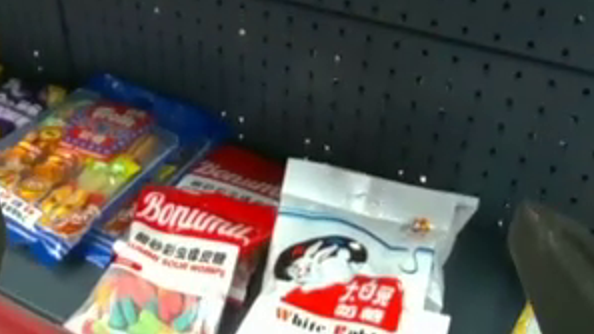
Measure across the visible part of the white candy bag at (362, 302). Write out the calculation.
Real size: about 14.0 cm
Endpoints: (265, 280), (446, 322)
Apparent size = sqrt((446 - 265)^2 + (322 - 280)^2) = 186 px
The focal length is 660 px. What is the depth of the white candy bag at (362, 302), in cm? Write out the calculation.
Distance from the camera = focal length * real size / apparent size = 660 * 14.0 / 186 = 49.7 cm
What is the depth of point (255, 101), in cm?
66.6
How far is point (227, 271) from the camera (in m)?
0.52
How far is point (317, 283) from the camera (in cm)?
50.8
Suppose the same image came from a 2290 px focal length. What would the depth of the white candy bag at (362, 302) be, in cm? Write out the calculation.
Distance from the camera = focal length * real size / apparent size = 2290 * 14.0 / 186 = 172.4 cm
